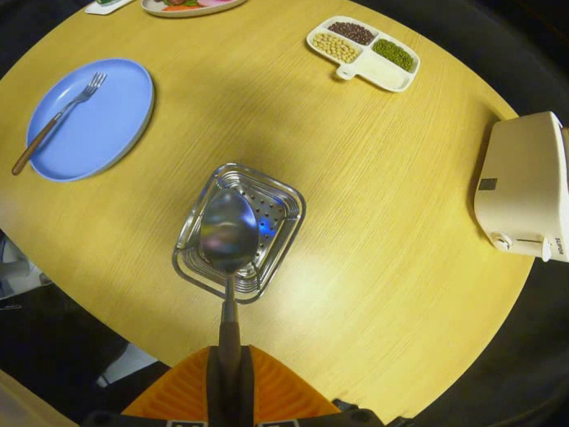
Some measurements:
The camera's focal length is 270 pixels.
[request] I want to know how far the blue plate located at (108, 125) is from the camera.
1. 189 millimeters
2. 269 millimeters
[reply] 2. 269 millimeters
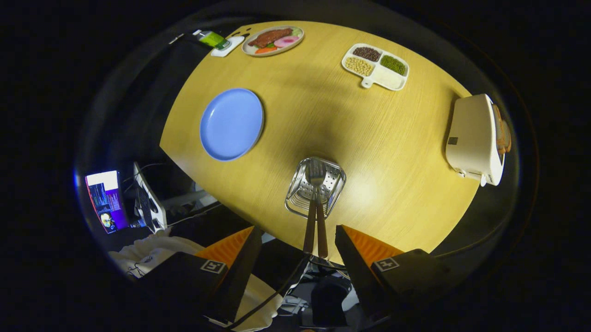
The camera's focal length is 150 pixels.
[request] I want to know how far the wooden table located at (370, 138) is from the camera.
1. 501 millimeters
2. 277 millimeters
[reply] 2. 277 millimeters
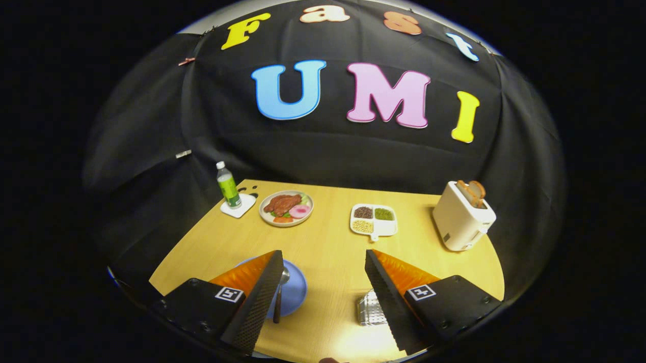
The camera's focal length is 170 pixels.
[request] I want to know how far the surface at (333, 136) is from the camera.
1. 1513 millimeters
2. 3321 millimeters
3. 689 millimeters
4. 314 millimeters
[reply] 3. 689 millimeters
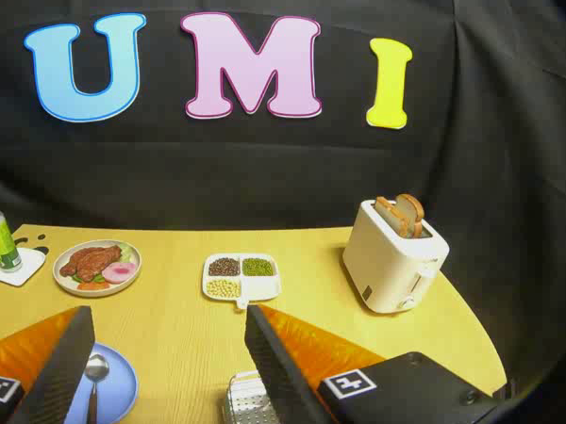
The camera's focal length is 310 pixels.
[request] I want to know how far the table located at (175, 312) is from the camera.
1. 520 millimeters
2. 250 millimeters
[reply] 1. 520 millimeters
